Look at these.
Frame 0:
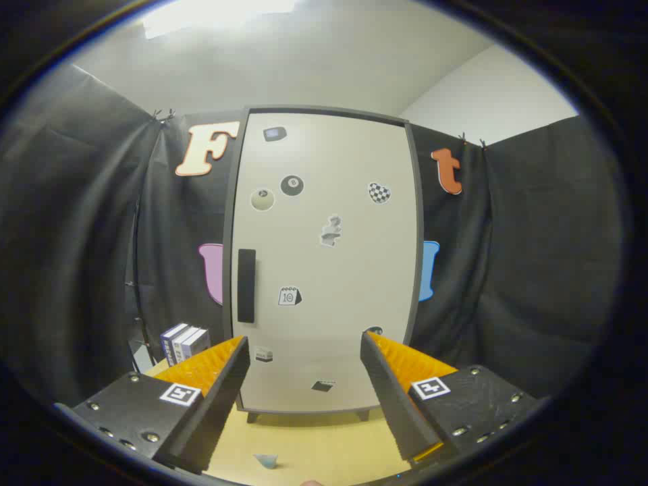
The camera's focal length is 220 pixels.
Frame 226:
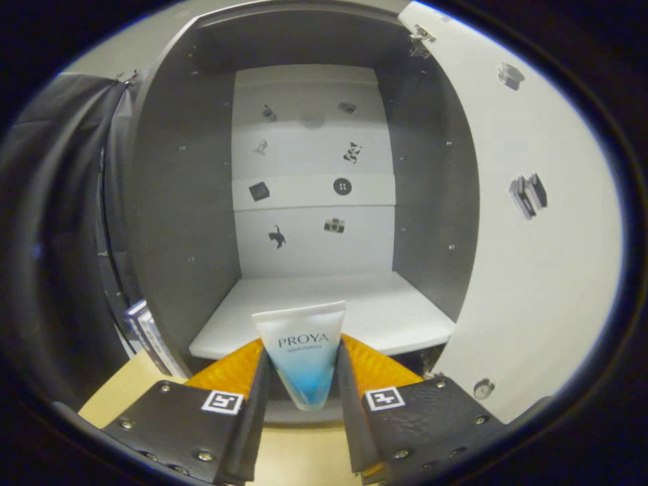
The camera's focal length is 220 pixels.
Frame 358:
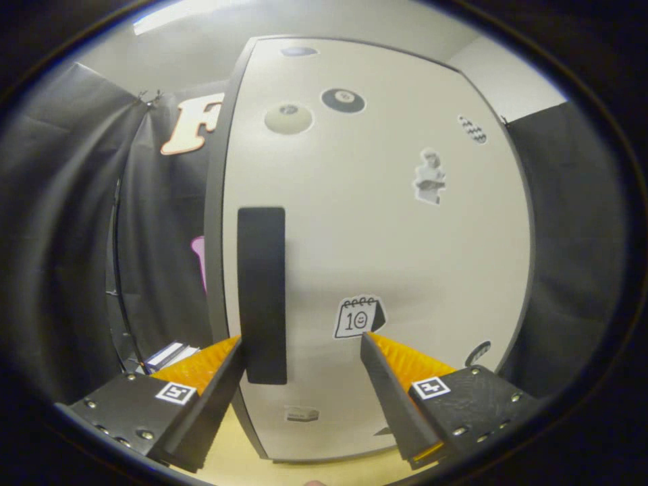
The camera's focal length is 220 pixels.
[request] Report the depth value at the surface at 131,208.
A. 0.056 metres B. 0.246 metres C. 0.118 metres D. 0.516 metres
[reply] D
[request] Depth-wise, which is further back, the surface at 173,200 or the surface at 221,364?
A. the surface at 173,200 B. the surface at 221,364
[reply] A
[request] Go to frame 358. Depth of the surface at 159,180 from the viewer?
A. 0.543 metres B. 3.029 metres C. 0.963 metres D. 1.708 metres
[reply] A
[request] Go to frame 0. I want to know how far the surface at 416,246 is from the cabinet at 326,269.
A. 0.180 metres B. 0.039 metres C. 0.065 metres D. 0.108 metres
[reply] A
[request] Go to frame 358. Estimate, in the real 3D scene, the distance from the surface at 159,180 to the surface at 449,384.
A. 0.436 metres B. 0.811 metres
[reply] B
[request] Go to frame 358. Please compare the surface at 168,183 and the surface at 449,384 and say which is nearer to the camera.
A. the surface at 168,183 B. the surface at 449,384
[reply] B
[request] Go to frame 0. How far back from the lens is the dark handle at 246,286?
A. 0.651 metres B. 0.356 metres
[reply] B
